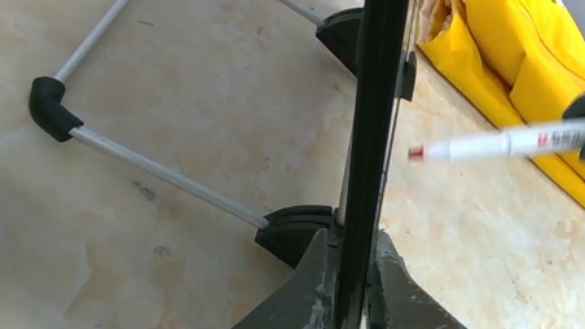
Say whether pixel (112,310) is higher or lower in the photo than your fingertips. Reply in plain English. Pixel (112,310) is lower in the photo.
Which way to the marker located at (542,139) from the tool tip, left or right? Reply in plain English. The marker located at (542,139) lies to the gripper's right.
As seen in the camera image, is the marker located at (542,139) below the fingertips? No.
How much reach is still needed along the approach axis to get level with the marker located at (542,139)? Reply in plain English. The forward offset of the marker located at (542,139) from the gripper's fingertips along the gripper's axis is 4.8 cm.
